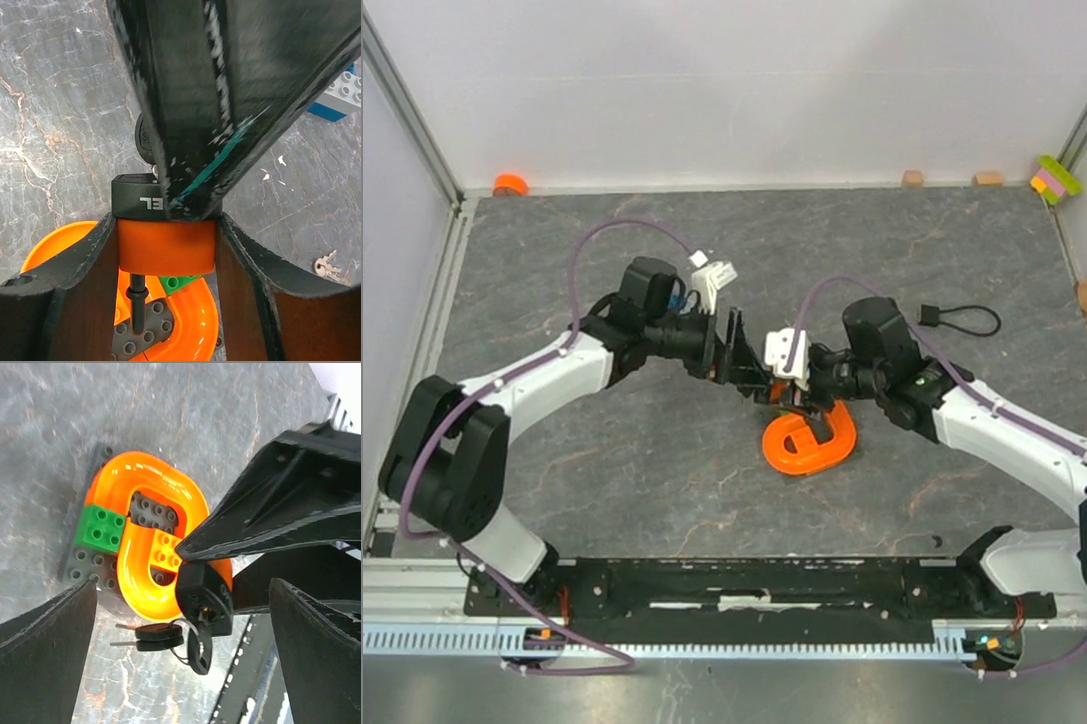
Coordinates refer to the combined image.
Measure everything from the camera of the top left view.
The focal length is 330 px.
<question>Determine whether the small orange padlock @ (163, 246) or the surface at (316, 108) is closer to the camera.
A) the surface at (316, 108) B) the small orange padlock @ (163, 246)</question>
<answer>B</answer>
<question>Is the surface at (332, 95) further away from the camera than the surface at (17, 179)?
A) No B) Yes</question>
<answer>B</answer>
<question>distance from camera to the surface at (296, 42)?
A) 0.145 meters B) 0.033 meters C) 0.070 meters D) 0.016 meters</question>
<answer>C</answer>
